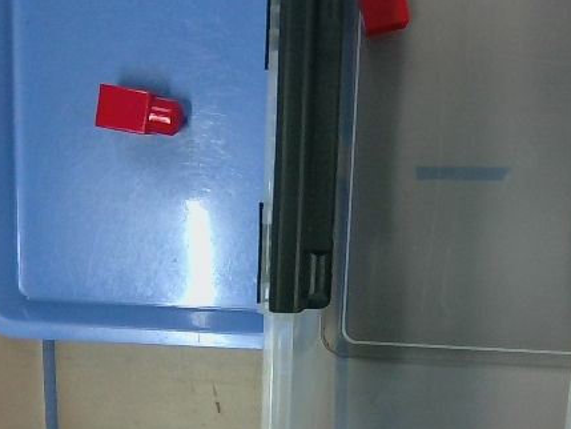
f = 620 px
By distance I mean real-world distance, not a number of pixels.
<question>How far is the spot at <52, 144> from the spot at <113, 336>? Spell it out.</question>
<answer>Six inches</answer>
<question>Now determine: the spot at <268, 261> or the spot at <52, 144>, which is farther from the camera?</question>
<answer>The spot at <52, 144></answer>
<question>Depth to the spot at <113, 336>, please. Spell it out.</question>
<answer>Nineteen inches</answer>
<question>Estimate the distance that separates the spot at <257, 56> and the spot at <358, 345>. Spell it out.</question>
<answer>Nine inches</answer>
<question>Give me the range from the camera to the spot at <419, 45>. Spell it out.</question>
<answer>Eighteen inches</answer>
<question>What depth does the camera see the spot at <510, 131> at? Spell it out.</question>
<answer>Eighteen inches</answer>
